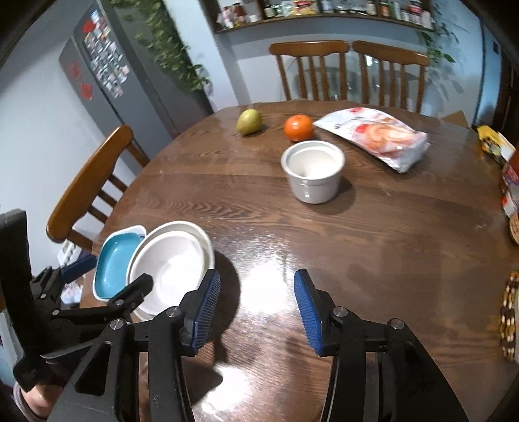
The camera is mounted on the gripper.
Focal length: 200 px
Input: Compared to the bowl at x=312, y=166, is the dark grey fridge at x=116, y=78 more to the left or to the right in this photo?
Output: left
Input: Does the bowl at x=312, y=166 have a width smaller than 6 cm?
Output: No
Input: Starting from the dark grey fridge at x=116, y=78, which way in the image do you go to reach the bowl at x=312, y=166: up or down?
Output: down
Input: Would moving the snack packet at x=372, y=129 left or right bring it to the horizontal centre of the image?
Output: left
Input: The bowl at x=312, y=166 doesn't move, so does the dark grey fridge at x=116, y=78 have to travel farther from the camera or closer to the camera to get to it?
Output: closer
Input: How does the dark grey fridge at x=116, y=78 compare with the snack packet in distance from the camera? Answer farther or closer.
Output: farther
